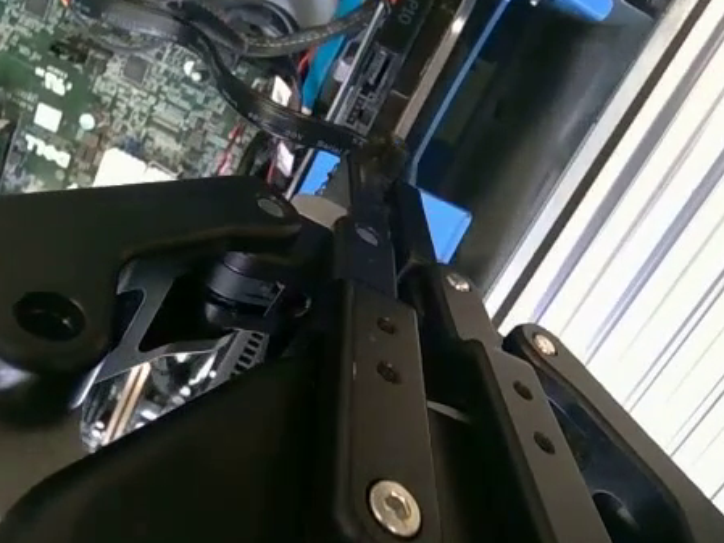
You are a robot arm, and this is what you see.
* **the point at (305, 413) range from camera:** 8.3 cm
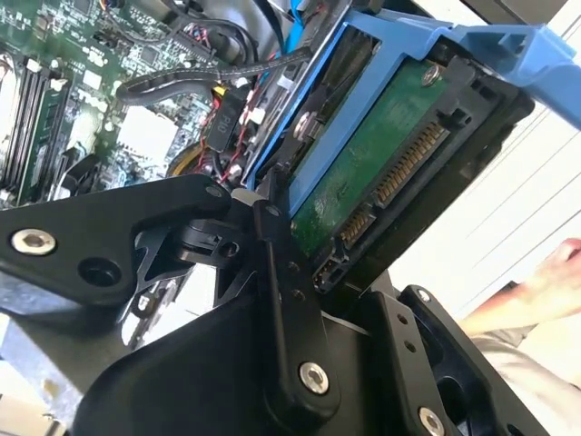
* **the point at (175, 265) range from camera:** 10.2 cm
